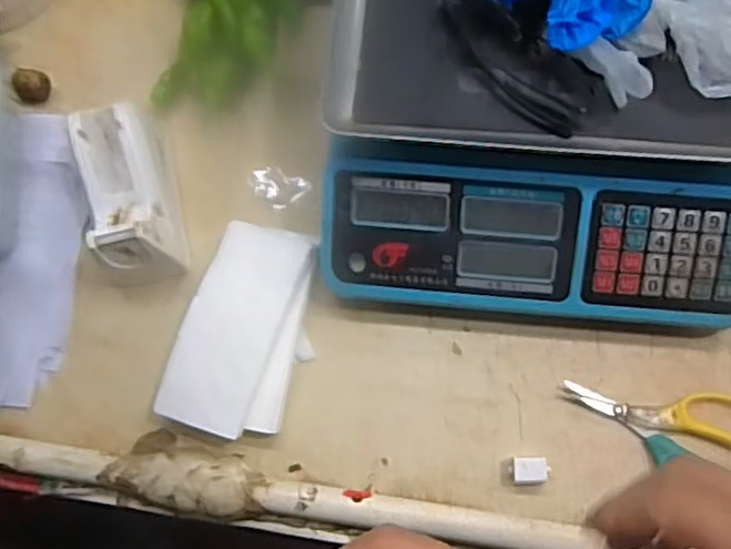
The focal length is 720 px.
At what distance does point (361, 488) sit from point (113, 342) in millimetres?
236

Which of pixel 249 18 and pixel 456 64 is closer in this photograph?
pixel 456 64

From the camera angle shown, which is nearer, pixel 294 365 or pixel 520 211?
pixel 520 211

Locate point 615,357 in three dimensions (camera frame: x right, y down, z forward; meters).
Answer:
(0.201, 0.067, 0.554)

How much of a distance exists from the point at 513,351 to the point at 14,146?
1.486 feet

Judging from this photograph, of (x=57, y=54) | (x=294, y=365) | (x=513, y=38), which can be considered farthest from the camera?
(x=57, y=54)

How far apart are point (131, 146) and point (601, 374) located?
0.41 metres

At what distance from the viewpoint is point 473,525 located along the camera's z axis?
0.51m

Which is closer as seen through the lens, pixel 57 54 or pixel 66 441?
pixel 66 441

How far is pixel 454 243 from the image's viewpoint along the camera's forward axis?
535 mm

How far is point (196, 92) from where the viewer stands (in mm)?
651

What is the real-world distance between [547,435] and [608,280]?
5.10 inches

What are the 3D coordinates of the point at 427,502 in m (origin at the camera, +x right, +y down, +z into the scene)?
(0.047, 0.167, 0.514)

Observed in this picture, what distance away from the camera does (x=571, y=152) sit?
49.8 cm

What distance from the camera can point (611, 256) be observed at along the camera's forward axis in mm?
515

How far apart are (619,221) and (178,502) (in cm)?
38.4

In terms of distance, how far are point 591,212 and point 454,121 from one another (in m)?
0.12

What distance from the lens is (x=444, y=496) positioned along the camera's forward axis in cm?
54.1

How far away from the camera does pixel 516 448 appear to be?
1.786 ft

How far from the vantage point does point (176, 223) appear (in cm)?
61.0

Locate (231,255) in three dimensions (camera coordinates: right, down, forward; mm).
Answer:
(-100, -13, 570)

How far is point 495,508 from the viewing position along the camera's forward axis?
53.3cm

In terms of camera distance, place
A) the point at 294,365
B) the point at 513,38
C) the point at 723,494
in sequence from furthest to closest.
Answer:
the point at 294,365 > the point at 513,38 > the point at 723,494
